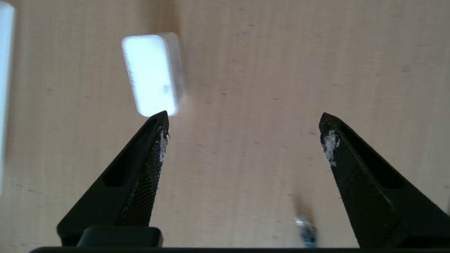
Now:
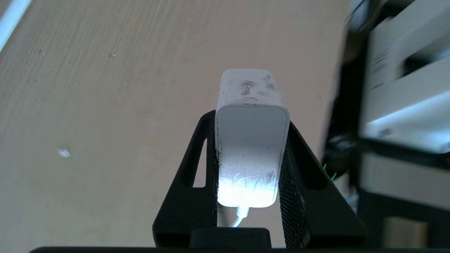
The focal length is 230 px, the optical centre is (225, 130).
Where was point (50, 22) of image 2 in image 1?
[46, 51]
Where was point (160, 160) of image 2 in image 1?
[213, 203]
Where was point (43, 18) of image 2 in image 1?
[37, 48]
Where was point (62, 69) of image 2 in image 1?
[76, 109]
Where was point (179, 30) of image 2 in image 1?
[204, 21]
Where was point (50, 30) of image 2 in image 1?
[48, 61]
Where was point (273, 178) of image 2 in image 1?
moved
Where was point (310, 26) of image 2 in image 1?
out of view
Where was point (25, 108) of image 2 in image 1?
[52, 163]
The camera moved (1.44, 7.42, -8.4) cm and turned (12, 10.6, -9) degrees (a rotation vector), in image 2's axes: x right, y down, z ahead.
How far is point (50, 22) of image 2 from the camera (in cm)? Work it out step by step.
In image 1: (46, 51)
Lens distortion: small
Corrected for the turn = (46, 51) rotated by (-12, -10.6, 9) degrees = (-5, 60)
Disparity in x = -5 − 50 = -55 px
Pixels from centre = -5 − 225 = -230 px
Depth = (focal length × move right − pixels from centre × move ahead) / disparity = (230 × 1.44 − (-230) × (-8.4)) / (-55) = (331.2 − 1932) / (-55) = -1600.8 / (-55) = 29.1 cm
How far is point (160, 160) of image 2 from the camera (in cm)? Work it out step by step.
In image 1: (213, 203)
Lens distortion: small
Corrected for the turn = (213, 203) rotated by (-12, -10.6, 9) degrees = (149, 257)
Disparity in y = 257 − 160 = 97 px
Pixels from centre = 257 − 130 = 127 px
Depth = (focal length × move down − pixels from centre × move ahead) / disparity = (230 × 7.42 − 127 × (-8.4)) / 97 = (1706.6 − (-1066.8)) / 97 = 2773.4 / 97 = 28.6 cm
